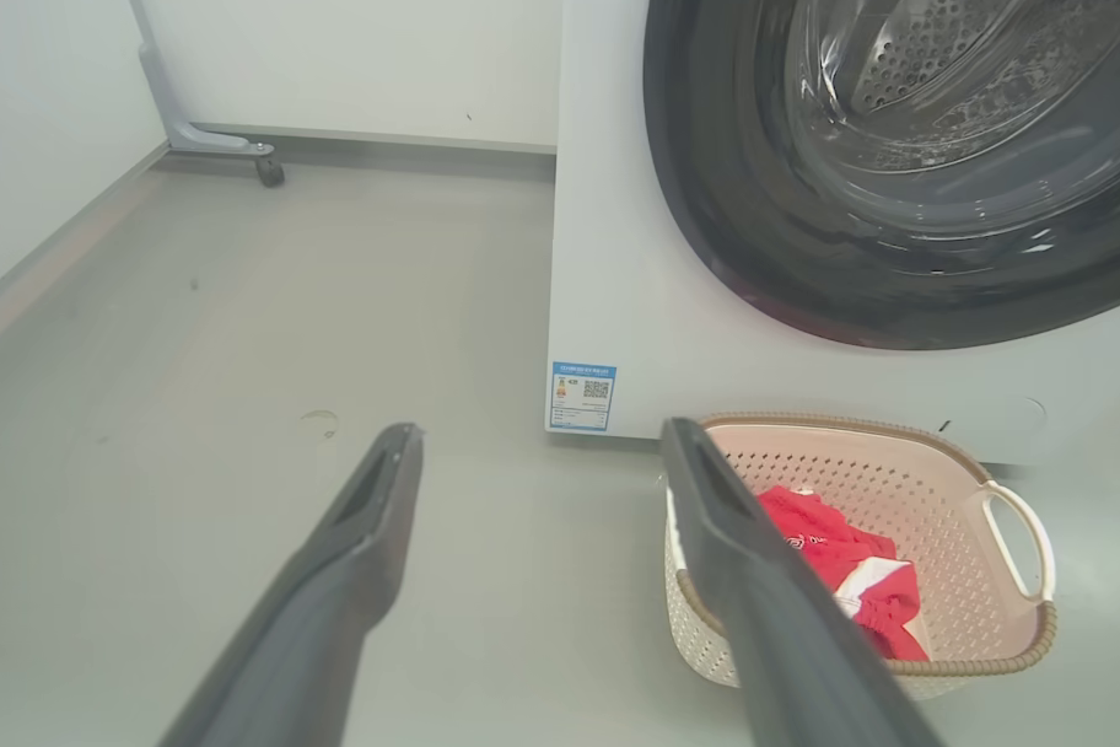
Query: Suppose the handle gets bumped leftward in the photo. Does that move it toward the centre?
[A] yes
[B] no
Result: A
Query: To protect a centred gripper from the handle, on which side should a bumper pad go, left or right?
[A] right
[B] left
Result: A
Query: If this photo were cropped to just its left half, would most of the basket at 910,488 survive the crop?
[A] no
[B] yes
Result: A
